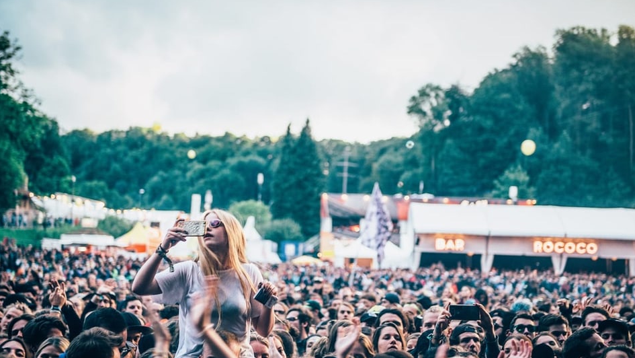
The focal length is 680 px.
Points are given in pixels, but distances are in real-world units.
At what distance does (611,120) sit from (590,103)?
8.62ft

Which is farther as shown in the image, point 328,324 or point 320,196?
point 320,196

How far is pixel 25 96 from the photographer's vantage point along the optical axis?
113ft

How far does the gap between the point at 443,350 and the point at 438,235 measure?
3515 cm

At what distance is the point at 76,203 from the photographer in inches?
2429

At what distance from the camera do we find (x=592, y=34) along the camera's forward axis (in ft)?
233

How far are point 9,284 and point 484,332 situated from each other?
8.98 m

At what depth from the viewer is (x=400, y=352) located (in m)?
4.65

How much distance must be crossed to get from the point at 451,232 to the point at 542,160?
32.6m

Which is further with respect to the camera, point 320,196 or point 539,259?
point 320,196

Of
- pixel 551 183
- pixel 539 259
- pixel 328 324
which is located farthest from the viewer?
pixel 551 183

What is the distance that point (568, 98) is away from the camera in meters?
68.2

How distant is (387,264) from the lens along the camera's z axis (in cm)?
3451

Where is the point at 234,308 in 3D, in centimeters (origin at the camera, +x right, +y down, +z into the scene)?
(-46, 72, 380)

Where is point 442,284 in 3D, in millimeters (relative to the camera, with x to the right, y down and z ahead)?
(4223, 3553, 23076)

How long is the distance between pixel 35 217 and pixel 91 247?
76.4 ft

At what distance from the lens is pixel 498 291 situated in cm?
1847

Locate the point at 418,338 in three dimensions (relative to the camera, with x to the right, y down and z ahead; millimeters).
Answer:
(919, 1440, 6187)

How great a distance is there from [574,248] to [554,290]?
16.3 m

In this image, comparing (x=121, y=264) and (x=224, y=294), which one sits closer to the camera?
(x=224, y=294)

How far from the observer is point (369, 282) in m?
22.1

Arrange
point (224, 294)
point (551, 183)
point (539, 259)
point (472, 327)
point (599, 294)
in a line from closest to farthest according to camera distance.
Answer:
point (224, 294)
point (472, 327)
point (599, 294)
point (539, 259)
point (551, 183)

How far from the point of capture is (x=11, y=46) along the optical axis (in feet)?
106
